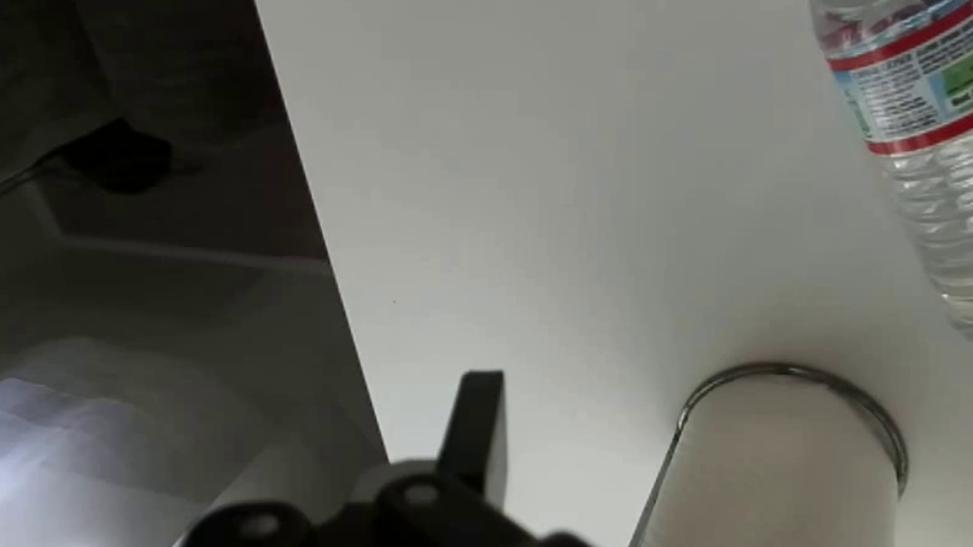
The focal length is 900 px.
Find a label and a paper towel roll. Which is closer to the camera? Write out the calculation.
Label: pixel (929, 85), depth ≈ 31.1 cm
Paper towel roll: pixel (765, 527), depth ≈ 40.9 cm
Depths: 31.1 < 40.9
Closer: label
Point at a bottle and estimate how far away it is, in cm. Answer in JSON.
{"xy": [918, 27], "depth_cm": 30.4}
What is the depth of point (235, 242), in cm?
157.7
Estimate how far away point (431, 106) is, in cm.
46.5
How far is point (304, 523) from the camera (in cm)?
11.0
